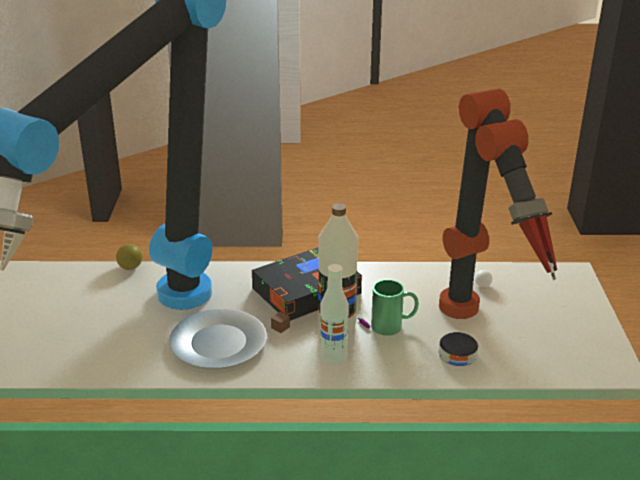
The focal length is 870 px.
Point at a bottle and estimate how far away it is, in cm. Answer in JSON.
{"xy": [334, 319], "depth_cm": 184.8}
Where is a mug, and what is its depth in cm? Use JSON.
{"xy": [389, 307], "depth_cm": 195.8}
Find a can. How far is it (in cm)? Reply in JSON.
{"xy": [458, 349], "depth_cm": 189.9}
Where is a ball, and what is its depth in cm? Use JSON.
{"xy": [129, 256], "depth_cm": 218.9}
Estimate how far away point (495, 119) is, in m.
1.77
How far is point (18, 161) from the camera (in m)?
1.55
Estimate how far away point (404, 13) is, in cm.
509.9
